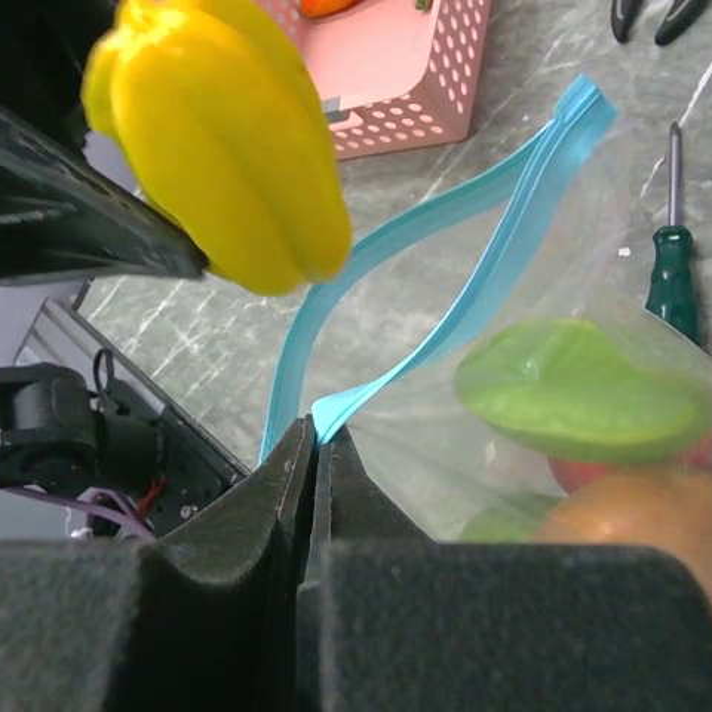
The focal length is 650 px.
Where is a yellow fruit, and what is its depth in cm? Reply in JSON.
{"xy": [199, 89], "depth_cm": 13.9}
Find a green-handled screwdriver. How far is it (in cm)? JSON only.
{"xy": [671, 297], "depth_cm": 33.8}
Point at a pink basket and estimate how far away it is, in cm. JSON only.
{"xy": [390, 52], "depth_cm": 53.4}
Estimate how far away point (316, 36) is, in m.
0.596
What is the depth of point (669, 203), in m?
0.363
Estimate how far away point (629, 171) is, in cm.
38.7
